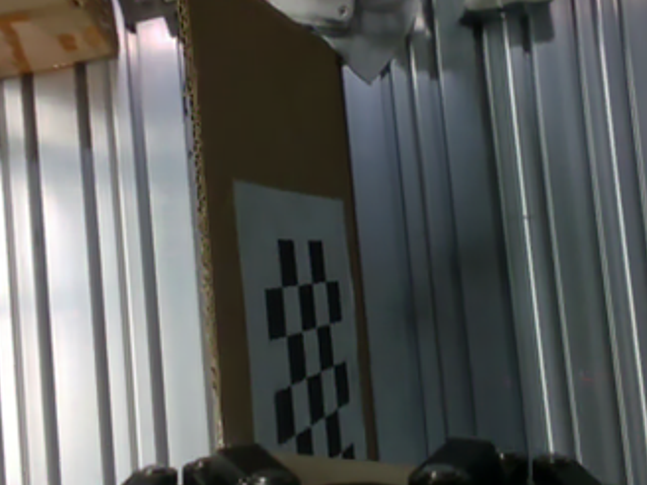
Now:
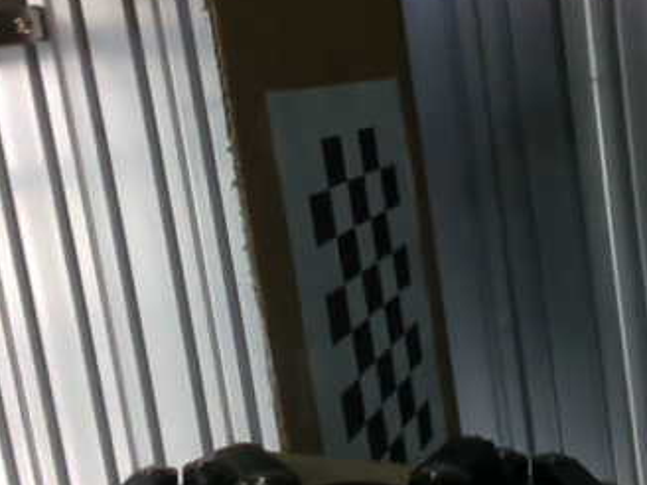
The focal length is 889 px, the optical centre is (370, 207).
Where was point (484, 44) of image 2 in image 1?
[424, 178]
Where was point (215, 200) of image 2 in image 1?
[151, 315]
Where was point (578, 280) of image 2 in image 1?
[510, 412]
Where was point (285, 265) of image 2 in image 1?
[240, 350]
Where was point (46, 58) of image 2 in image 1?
out of view
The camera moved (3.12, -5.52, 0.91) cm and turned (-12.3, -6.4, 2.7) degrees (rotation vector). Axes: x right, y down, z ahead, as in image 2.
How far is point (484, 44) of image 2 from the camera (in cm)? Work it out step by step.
Match in image 1: (424, 178)
Lens distortion: small
With the camera's turn undone = (424, 178) rotated by (12.3, 6.4, -2.7) degrees = (522, -24)
Parallax in y = -24 - 44 = -68 px
Pixels from centre = -24 - 207 = -231 px
Depth = (focal length × move down - pixels from centre × move ahead) / parallax = (889 × (-5.52) - (-231) × 0.91) / (-68) = (-4907.28 - (-210.21)) / (-68) = -4697.07 / (-68) = 69.1 cm
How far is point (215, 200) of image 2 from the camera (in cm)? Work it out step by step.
Match in image 1: (151, 315)
Lens distortion: small
With the camera's turn undone = (151, 315) rotated by (12.3, 6.4, -2.7) degrees = (256, 131)
Parallax in y = 131 - 200 = -69 px
Pixels from centre = 131 - 207 = -76 px
Depth = (focal length × move down - pixels from centre × move ahead) / parallax = (889 × (-5.52) - (-76) × 0.91) / (-69) = (-4907.28 - (-69.16)) / (-69) = -4838.12 / (-69) = 70.1 cm
